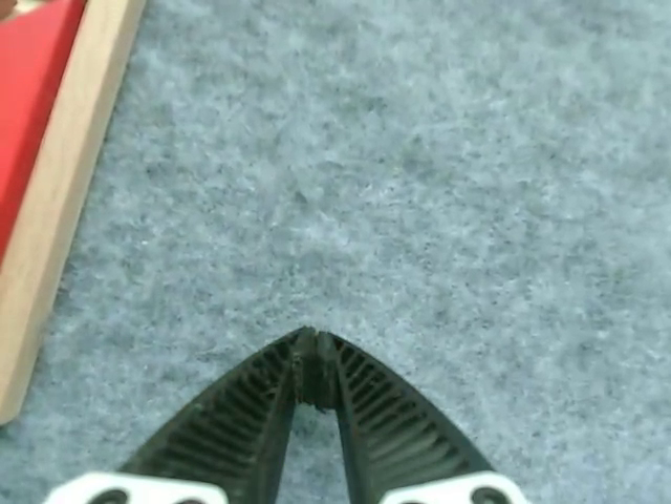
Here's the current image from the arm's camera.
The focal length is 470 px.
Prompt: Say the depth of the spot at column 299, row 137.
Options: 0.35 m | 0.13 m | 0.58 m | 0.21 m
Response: 0.13 m

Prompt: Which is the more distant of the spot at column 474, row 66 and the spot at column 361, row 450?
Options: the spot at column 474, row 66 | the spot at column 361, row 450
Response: the spot at column 474, row 66

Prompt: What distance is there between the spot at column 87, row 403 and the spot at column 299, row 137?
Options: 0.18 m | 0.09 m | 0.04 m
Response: 0.09 m

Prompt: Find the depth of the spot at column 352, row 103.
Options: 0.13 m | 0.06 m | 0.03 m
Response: 0.13 m

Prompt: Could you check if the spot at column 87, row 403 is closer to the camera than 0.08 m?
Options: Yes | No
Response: No

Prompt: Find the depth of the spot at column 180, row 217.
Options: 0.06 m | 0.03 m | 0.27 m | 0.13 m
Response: 0.13 m

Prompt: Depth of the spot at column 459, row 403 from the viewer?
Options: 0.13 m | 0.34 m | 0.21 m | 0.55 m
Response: 0.13 m

